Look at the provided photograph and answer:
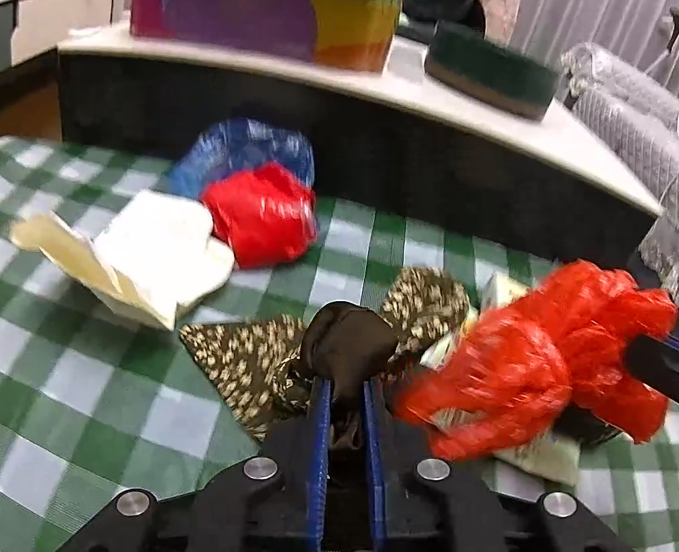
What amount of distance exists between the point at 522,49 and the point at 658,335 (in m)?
2.168

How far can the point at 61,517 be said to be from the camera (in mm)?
123

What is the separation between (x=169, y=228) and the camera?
251 millimetres

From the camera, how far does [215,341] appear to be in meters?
0.209

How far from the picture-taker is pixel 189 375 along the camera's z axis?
19.6 cm

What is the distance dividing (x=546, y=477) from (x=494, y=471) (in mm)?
37

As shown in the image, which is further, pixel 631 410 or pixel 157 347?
pixel 157 347

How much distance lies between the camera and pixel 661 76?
1.509 metres

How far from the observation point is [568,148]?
33.2cm

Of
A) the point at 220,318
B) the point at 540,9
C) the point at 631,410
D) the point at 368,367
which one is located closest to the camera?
the point at 368,367

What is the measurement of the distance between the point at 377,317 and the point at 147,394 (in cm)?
12.5

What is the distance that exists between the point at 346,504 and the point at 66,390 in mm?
154

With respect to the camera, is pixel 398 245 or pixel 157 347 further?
pixel 398 245

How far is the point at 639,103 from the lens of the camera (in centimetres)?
129.3

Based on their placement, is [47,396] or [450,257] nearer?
[47,396]

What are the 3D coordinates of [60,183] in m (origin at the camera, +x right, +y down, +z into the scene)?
(-0.229, -0.077, 0.277)

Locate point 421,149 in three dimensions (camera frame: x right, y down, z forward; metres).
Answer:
(0.063, -0.098, 0.303)

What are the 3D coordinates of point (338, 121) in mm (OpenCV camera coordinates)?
(-1, -117, 298)

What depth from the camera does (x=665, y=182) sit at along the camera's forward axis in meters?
0.819

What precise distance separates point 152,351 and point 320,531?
16.5cm

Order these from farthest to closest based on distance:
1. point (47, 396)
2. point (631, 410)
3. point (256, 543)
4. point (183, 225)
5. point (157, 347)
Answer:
point (183, 225)
point (157, 347)
point (47, 396)
point (631, 410)
point (256, 543)

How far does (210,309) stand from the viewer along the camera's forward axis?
0.231 m

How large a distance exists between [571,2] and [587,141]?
1.896 m
